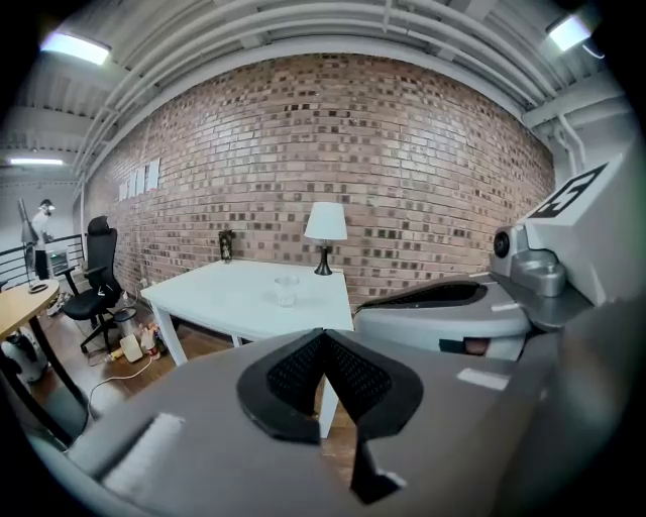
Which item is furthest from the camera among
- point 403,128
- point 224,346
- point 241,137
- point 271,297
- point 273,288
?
point 224,346

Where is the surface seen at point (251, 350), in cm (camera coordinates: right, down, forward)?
(-4.1, 5.4, 7.5)

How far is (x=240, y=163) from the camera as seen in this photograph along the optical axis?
33.02 inches

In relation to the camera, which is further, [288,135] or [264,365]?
[288,135]

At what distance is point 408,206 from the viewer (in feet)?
2.698

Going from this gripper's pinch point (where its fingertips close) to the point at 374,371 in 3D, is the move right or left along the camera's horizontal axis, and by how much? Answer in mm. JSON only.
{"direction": "right", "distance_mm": 17}

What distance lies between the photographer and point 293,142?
2.616 feet

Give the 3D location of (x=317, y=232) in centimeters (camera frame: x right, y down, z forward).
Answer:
(-2.4, -11.0, 68.9)

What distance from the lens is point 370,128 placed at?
0.748m

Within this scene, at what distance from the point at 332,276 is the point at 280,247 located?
38.1 centimetres

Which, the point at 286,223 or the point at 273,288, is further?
the point at 286,223

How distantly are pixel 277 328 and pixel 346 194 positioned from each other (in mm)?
770

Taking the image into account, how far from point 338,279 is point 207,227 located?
98.6 cm

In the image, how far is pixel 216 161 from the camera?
841mm

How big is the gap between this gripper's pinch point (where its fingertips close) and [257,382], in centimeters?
7.0

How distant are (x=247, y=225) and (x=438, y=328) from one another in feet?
3.408

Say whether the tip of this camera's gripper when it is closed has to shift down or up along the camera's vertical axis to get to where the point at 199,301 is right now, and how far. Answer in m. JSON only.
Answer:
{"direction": "down", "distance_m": 0.096}

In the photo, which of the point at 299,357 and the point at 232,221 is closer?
the point at 299,357

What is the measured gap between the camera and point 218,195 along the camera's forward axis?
0.888 m

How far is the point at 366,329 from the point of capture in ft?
0.291

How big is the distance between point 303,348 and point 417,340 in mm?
64

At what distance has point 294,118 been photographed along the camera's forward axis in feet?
2.504

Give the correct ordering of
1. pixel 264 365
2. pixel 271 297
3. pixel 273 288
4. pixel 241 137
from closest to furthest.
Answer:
pixel 264 365
pixel 271 297
pixel 273 288
pixel 241 137

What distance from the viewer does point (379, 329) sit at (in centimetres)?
8.2

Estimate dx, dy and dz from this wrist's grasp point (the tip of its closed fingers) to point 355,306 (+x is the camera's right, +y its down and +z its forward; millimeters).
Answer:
(211, 275, 854)

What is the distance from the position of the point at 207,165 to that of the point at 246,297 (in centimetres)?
105.4

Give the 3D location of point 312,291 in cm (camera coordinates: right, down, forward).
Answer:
(-4.1, 13.8, 59.5)
